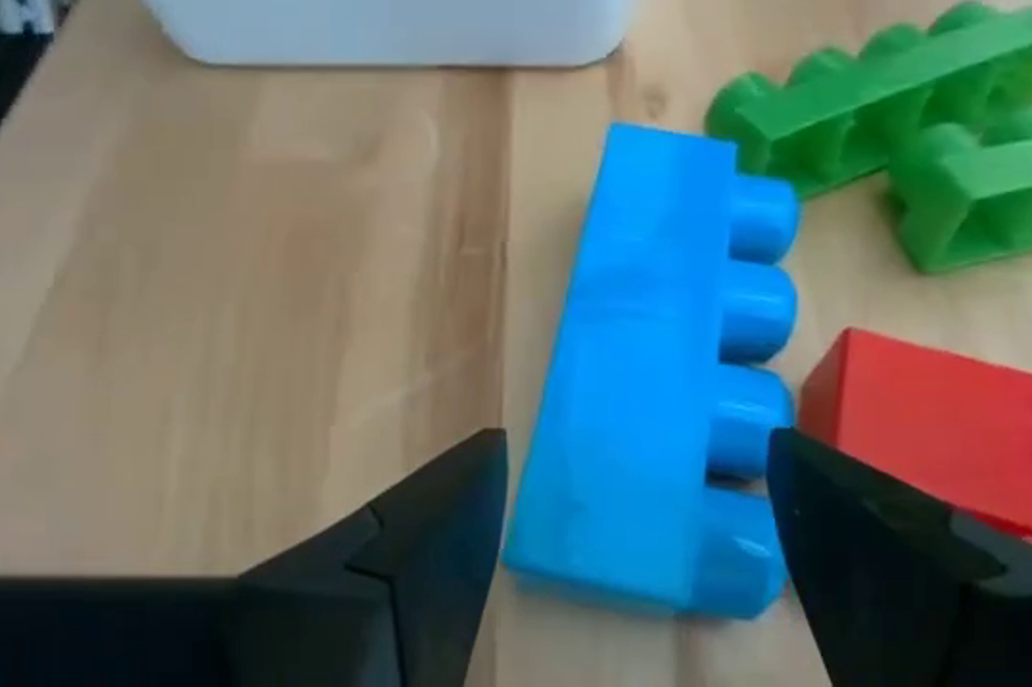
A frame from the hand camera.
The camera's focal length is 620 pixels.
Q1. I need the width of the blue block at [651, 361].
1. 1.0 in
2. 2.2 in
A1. 2

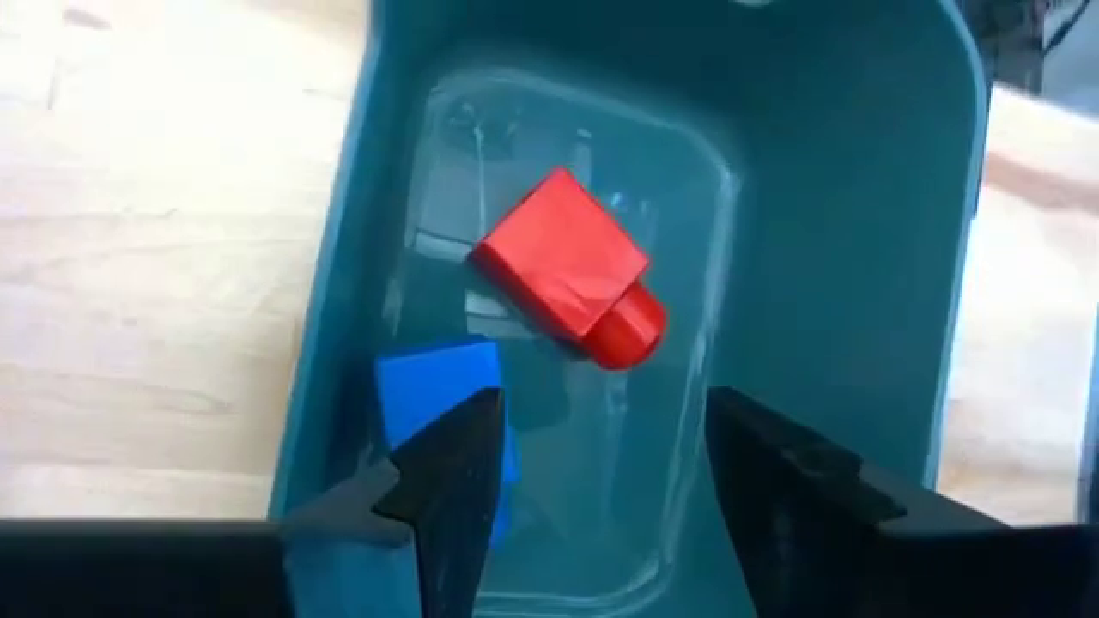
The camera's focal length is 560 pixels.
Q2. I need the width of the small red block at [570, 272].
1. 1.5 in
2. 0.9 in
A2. 1

